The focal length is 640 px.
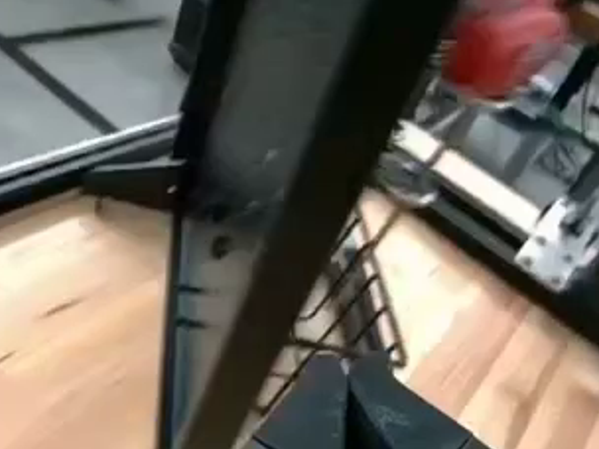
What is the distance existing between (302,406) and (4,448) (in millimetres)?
285

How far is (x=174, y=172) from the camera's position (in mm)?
473

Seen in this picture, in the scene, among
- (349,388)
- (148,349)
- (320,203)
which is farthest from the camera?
(148,349)

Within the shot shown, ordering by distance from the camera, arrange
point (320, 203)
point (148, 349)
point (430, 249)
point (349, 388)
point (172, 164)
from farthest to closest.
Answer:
point (430, 249) > point (172, 164) > point (148, 349) > point (320, 203) > point (349, 388)

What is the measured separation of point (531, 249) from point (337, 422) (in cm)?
59.0

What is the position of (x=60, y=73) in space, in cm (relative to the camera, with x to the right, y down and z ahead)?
(-78.1, -48.9, 211.0)

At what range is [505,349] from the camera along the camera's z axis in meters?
0.522

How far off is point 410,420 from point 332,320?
1.298ft

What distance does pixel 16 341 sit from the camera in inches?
14.15

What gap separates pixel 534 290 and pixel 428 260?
10.6 centimetres

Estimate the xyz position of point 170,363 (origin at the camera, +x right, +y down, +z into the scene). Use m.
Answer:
(-0.078, 0.084, 0.377)

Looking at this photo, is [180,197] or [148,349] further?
[180,197]

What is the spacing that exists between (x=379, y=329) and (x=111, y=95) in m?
1.839

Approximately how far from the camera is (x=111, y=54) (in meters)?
2.320

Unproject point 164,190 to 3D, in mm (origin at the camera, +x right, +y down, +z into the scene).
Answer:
(-102, -25, 483)

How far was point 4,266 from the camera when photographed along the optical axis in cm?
39.8

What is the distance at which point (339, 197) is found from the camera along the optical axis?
15.9 centimetres

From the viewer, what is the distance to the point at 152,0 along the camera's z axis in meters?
2.807

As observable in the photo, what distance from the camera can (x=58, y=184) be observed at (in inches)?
18.24

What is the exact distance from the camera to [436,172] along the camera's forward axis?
697 mm

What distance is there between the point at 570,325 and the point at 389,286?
0.608ft

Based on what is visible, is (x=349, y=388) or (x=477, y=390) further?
(x=477, y=390)
